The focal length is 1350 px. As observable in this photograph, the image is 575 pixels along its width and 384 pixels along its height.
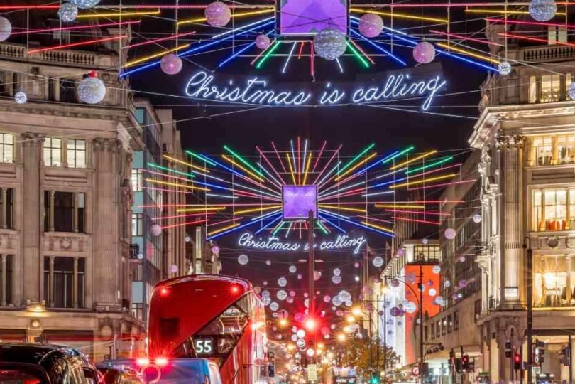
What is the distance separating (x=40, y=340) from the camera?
228 ft

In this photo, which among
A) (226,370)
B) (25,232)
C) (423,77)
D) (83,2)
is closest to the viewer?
(83,2)

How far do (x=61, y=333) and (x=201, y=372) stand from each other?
53.8m

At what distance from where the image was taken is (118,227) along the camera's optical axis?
7480 centimetres

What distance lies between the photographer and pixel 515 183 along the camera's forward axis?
7874cm

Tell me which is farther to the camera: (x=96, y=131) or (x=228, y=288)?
(x=96, y=131)

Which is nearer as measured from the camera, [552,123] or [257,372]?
[257,372]

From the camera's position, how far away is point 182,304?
95.0 ft

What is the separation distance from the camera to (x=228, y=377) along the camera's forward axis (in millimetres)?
27937

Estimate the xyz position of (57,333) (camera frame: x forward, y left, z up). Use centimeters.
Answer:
(7167, 1229, -752)

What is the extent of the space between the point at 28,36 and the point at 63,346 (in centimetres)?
5972

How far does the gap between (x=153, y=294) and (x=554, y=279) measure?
51958 mm

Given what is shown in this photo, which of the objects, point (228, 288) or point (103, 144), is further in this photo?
point (103, 144)

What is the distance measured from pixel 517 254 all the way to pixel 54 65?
94.4 feet

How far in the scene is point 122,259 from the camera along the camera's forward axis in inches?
3015

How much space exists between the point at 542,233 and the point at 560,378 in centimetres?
884

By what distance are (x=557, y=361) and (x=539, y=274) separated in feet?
17.6

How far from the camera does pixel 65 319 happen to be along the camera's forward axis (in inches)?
2817

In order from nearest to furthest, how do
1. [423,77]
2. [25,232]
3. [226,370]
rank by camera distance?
[226,370] < [423,77] < [25,232]

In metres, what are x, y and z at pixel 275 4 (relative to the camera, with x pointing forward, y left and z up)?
(27.55, 0.25, 3.83)

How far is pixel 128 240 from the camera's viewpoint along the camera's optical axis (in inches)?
3123

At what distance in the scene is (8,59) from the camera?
69331mm

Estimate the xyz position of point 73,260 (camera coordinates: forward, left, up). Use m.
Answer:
(73.09, 11.65, -3.73)
